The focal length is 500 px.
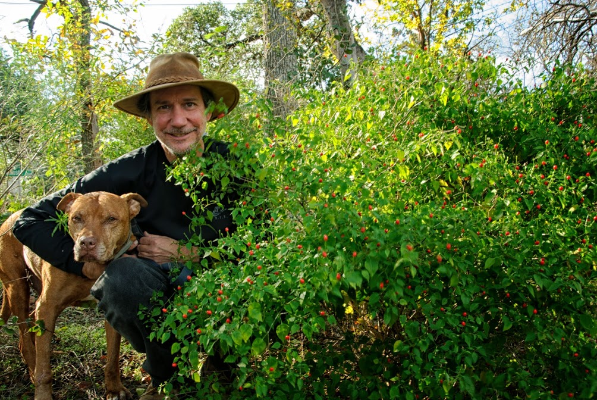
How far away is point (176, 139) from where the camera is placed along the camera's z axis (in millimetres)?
3209

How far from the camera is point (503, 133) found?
2.65 metres

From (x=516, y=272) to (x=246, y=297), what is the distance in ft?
3.66

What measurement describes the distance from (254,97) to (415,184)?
0.91 metres

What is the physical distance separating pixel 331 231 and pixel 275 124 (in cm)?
69

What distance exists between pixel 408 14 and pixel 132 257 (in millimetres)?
8339

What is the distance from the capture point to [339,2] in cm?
677

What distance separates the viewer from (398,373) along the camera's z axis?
2.42 meters

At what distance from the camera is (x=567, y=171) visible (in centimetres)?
231

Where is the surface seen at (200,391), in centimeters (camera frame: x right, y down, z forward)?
(-47, 91, 238)

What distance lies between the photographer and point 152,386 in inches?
117

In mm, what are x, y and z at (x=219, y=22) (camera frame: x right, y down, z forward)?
(-3035, -6814, 19344)

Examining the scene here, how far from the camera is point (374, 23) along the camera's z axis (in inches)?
392

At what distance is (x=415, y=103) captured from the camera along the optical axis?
8.27 ft

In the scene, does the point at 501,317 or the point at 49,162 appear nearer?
the point at 501,317

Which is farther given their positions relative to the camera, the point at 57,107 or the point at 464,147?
the point at 57,107

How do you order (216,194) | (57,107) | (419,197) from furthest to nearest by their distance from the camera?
(57,107) > (216,194) > (419,197)

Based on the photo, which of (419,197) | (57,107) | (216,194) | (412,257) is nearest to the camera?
(412,257)

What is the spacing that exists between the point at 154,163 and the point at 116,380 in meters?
1.45

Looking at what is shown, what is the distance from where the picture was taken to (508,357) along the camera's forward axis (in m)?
2.31

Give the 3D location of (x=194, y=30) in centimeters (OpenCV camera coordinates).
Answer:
(-398, -647, 1914)

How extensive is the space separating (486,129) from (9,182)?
5245mm

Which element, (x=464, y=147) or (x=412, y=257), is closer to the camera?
(x=412, y=257)
